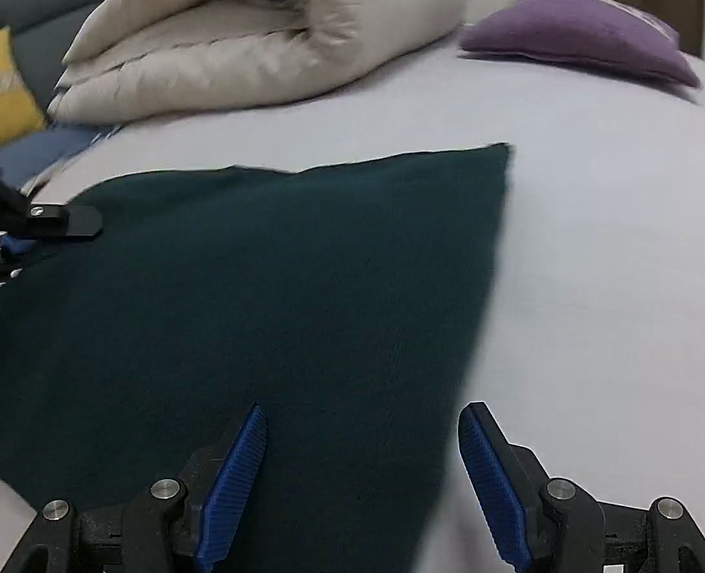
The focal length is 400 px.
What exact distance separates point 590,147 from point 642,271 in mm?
159

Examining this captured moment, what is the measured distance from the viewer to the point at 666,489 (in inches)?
3.63

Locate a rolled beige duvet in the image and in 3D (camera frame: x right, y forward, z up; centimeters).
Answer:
[269, 19], at (-11.5, 44.7, 36.8)

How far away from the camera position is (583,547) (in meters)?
0.051

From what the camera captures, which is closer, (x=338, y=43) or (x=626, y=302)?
(x=626, y=302)

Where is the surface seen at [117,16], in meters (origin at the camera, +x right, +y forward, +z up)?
(-0.469, 0.549, 0.549)

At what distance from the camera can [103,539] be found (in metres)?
0.055

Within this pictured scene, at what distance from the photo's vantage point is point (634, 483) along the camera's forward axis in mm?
99

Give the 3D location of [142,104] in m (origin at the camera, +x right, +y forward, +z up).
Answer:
(-0.383, 0.598, 0.338)

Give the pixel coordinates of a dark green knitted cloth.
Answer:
(256, 309)

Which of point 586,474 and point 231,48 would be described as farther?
point 231,48

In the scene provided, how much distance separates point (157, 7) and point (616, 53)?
2.566 feet

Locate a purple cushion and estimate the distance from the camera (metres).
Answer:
(577, 38), 0.472 metres

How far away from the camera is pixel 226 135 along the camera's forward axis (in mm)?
447

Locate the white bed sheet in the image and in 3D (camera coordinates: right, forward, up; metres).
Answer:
(661, 296), at (0.157, 0.157, -0.002)

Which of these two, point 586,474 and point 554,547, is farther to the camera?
point 586,474

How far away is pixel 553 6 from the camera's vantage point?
1.504 feet

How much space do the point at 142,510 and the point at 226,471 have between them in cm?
2.3

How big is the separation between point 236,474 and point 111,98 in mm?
804

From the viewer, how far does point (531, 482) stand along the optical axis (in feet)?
0.236

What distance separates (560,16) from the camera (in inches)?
18.12
